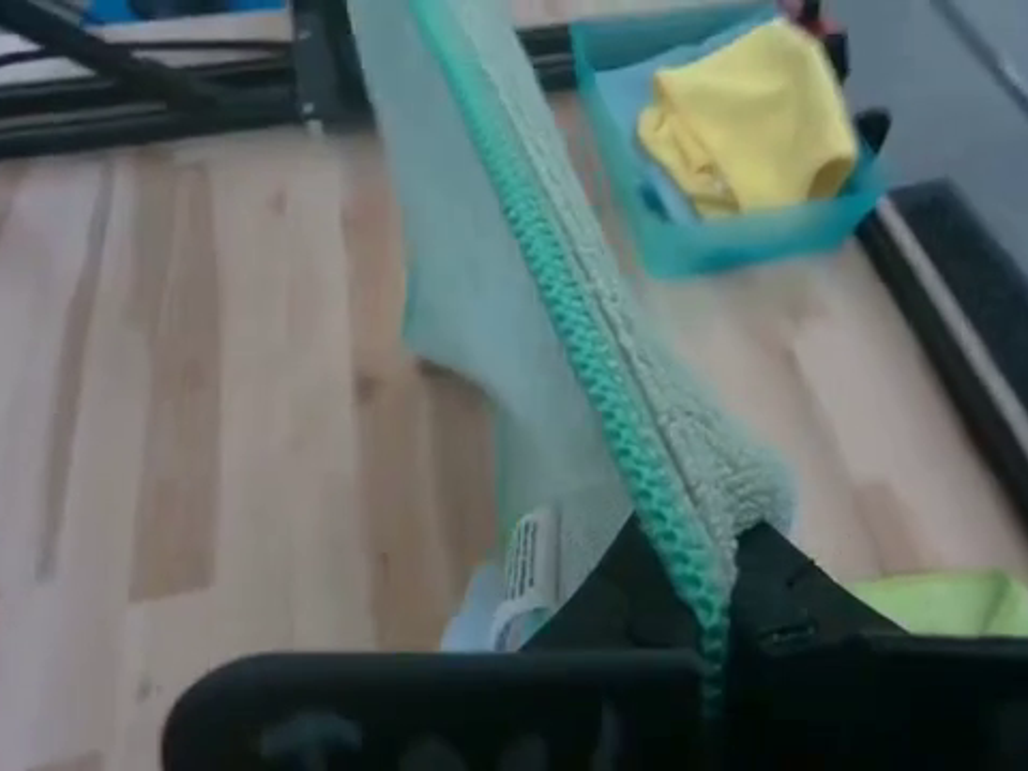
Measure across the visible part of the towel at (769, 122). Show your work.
Real size ~ 14.6 cm
Endpoints: (666, 170), (839, 90)
Size in the image = sqrt((839 - 666)**2 + (170 - 90)**2) = 191 px
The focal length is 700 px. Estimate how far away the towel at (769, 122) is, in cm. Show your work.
Distance from the camera = focal length * real size / size in the image = 700 * 14.6 / 191 = 53.5 cm
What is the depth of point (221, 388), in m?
0.47
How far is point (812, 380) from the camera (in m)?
0.49
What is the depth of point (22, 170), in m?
0.56
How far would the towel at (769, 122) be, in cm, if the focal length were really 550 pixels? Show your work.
Distance from the camera = focal length * real size / size in the image = 550 * 14.6 / 191 = 42.0 cm
